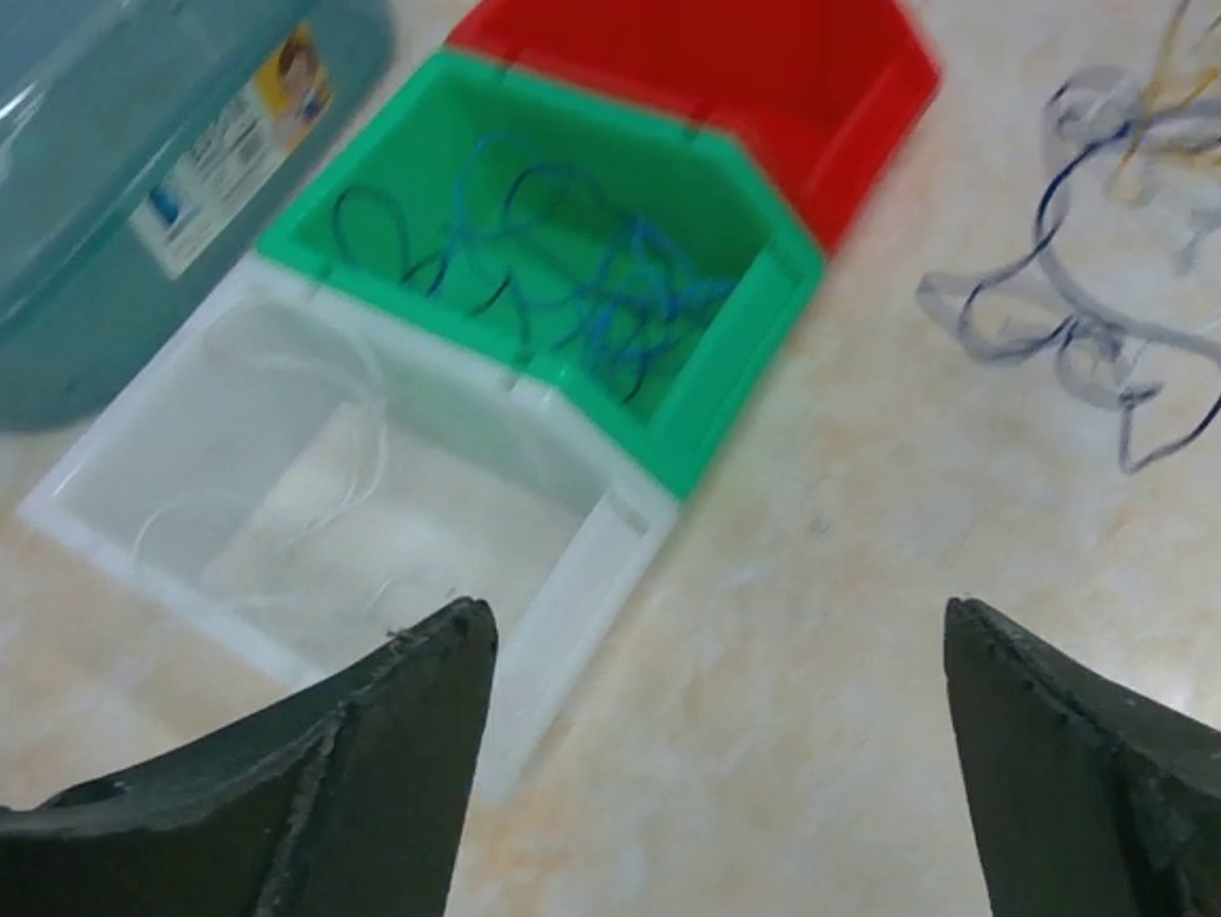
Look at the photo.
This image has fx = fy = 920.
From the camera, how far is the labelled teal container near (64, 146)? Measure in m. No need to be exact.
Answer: 0.49 m
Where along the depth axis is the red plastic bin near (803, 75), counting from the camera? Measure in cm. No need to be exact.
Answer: 43 cm
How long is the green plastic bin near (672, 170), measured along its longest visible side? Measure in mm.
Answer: 182 mm
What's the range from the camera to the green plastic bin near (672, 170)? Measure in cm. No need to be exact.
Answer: 35 cm
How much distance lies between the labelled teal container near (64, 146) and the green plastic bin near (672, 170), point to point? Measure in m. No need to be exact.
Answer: 0.37 m
